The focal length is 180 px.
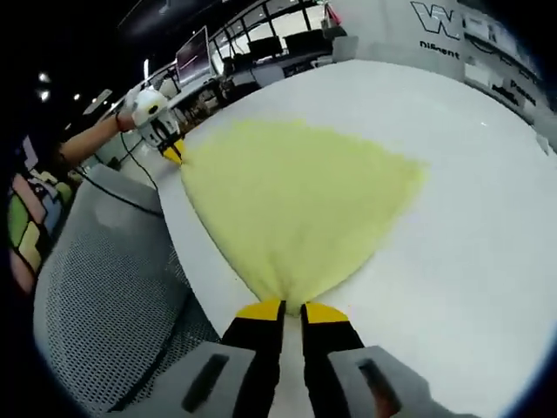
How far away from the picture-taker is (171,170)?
348 mm

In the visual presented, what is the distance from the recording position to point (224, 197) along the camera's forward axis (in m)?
0.22

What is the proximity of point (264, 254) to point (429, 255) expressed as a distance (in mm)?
141

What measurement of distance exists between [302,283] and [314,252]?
0.03 metres

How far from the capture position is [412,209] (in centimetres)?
14.3

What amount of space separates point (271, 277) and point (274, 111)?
366 millimetres

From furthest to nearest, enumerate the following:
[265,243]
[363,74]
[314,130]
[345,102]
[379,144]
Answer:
[363,74], [345,102], [314,130], [379,144], [265,243]

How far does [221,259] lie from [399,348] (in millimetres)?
172

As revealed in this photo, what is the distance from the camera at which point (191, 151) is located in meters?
0.36

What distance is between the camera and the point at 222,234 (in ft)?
0.60

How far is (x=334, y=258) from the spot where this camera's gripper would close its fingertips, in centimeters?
3.5

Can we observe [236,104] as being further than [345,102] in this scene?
Yes

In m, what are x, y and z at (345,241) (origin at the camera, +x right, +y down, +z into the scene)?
(0.045, 0.019, 0.142)

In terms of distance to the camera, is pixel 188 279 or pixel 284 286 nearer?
pixel 284 286

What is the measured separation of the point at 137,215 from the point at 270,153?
0.24 meters

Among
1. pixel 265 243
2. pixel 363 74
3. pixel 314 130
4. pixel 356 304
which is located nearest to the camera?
pixel 356 304

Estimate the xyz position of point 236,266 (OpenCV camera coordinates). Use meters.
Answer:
(-0.048, 0.045, 0.159)

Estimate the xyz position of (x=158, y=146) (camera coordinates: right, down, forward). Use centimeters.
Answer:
(-25.9, -14.1, 27.7)

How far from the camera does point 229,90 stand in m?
2.14

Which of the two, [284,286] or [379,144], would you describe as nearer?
[284,286]

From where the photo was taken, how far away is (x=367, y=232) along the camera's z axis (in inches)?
5.61

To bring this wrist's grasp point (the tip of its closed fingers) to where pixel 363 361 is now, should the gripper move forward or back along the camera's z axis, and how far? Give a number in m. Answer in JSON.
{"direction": "back", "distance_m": 0.083}

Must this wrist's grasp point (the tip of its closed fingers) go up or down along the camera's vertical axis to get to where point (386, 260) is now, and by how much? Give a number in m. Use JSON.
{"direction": "up", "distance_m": 0.022}

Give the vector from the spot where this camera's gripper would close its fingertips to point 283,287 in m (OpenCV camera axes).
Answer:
(-0.016, -0.003, 0.004)

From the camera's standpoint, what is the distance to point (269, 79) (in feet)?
5.96

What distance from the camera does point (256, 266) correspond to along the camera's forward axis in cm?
15.2

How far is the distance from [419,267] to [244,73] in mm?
2903
